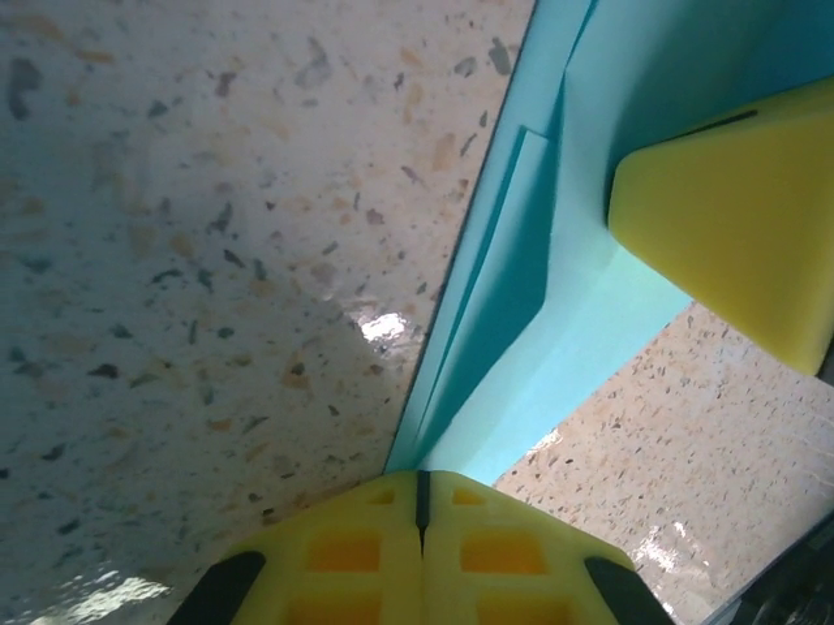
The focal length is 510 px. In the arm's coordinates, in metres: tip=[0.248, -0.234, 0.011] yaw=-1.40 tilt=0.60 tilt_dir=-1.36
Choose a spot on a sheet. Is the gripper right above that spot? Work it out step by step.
Sheet: at (574, 339)
Spot straight below the gripper: (415, 488)
Error right in the image ≈ 0.038 m
Error up in the image ≈ 0.022 m
Image right, in the arm's axes = (cos(yaw), sin(yaw)) = (cos(-1.40), sin(-1.40)) = (0.170, -0.985)
Image up, in the arm's axes = (-sin(yaw), cos(yaw)) = (0.985, 0.170)
Move = error right * image right + error up * image up = 0.038 * (0.170, -0.985) + 0.022 * (0.985, 0.170) = (0.028, -0.034) m
New position = tip + move = (0.248, -0.234) + (0.028, -0.034) = (0.276, -0.268) m
Distance to move = sqrt(0.028^2 + (-0.034)^2) = 0.044 m
Lined up (within 0.02 m)? 0.044 >= 0.02, so no
